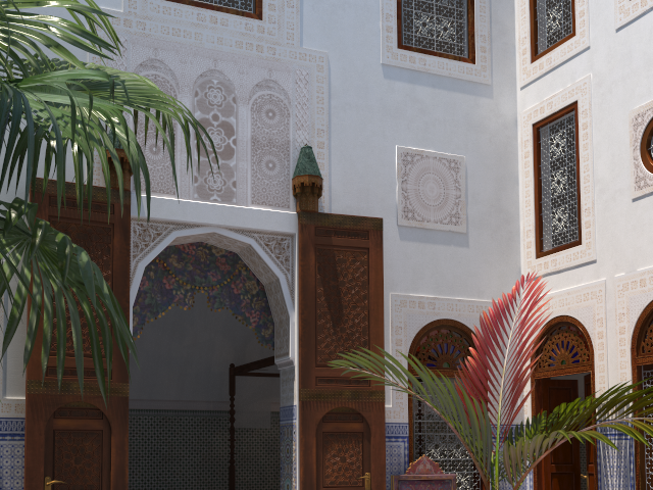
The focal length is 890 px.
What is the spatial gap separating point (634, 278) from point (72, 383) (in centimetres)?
338

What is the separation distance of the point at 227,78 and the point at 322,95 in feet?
2.18

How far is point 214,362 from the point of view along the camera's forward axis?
827 centimetres

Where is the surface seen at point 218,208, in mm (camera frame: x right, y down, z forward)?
(-665, -217, 5602)

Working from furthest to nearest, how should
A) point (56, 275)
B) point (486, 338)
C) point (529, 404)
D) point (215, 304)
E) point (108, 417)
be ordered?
1. point (529, 404)
2. point (215, 304)
3. point (486, 338)
4. point (108, 417)
5. point (56, 275)

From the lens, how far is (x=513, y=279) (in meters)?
6.49

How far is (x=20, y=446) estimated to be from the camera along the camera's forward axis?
15.7ft

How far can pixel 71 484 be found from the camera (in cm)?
478

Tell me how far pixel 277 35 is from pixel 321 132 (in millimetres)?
674

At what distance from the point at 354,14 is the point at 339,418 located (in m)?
2.73

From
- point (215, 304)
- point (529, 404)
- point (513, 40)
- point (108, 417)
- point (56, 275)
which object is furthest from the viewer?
point (513, 40)

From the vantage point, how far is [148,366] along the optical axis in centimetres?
799

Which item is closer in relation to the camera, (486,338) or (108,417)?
(108,417)

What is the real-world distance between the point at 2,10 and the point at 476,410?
307 cm

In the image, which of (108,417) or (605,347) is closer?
(108,417)

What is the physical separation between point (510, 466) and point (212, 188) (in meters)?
2.46

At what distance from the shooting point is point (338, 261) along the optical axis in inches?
228

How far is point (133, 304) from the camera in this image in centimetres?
526

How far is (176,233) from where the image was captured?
18.0 ft

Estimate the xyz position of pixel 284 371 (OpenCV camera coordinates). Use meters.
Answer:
(-0.28, 0.82, 5.77)

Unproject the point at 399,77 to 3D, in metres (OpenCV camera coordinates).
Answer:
(0.50, -1.13, 6.42)

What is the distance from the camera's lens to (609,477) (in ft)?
17.9

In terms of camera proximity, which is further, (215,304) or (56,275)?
(215,304)
